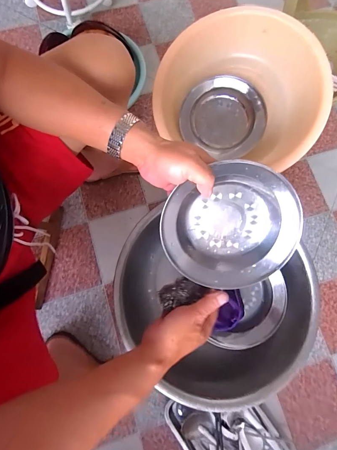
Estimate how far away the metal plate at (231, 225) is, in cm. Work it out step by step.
Edges: (159, 226), (303, 226)
Real size ≈ 20.9 cm
Size in pixels = 303 - 159 = 144 px
Focal length ≈ 270 px
Distance = focal length · real size / size in pixels = 270 · 20.9 / 144 = 39.2 cm
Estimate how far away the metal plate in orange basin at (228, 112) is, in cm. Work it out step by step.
Edges: (179, 117), (267, 117)
Real size ≈ 20.9 cm
Size in pixels = 267 - 179 = 88 px
Distance = focal length · real size / size in pixels = 270 · 20.9 / 88 = 64.1 cm
